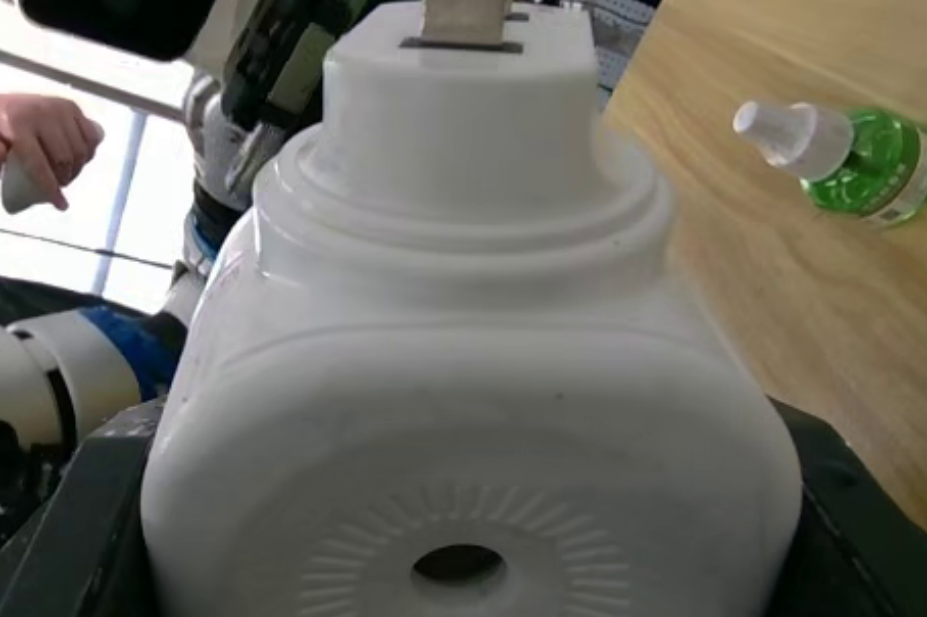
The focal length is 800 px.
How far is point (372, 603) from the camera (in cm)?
7.1
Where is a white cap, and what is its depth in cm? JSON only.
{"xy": [805, 139], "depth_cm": 31.6}
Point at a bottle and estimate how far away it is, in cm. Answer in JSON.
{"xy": [868, 164], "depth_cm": 32.1}
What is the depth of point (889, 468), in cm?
31.4
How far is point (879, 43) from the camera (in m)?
0.371
